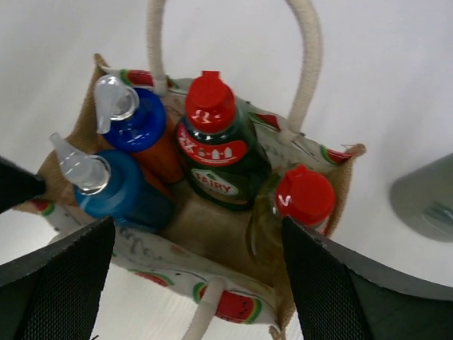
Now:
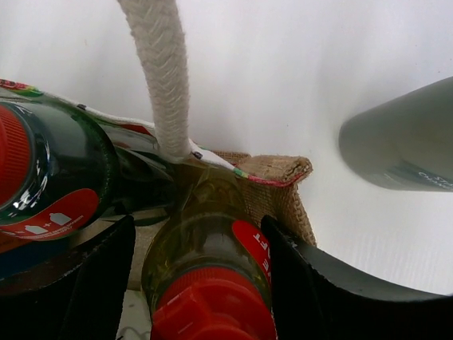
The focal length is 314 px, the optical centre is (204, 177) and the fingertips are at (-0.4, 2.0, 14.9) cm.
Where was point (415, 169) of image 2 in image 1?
[442, 208]
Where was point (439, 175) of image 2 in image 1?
out of view
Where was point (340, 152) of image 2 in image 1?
[390, 203]
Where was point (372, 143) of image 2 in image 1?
[414, 191]
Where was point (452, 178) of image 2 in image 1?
out of view
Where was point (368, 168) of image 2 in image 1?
[410, 212]
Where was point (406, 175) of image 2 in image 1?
[436, 215]
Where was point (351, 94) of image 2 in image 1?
[404, 161]
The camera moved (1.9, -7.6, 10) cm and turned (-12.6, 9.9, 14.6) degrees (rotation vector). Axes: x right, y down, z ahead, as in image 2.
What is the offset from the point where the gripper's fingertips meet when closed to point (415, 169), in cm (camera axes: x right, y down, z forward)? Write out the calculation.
Same point in image 1: (442, 208)
Lens distortion: small
Without the rotation = (442, 208) rotated by (12.6, -9.9, -14.6) degrees = (362, 90)
Disparity in y = 90 - 169 = -79 px
Pixels from centre = 90 - 177 = -87 px
Depth = (focal length × move down - pixels from centre × move ahead) / disparity = (314 × (-7.6) - (-87) × 10) / (-79) = (-2386.4 - (-870)) / (-79) = -1516.4 / (-79) = 19.2 cm
Right of the camera ≈ 13.1 cm
Down from the camera ≈ -0.5 cm
Offset = (right, down, depth) - fingertips = (13.1, -0.5, 19.2) - (-0.4, 2.0, 14.9) = (13.5, -2.5, 4.3) cm
Is that point where the fingertips would close? no
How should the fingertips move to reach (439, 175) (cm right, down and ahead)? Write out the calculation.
Same point in image 1: out of view, so can't triangulate
Depth by eye ≈ 17.7 cm
Right of the camera ≈ 13.5 cm
Down from the camera ≈ -0.1 cm
Offset = (right, down, depth) - fingertips = (13.5, -0.1, 17.7) - (-0.4, 2.0, 14.9) = (13.9, -2.1, 2.8) cm
Is that point where the fingertips would close? no
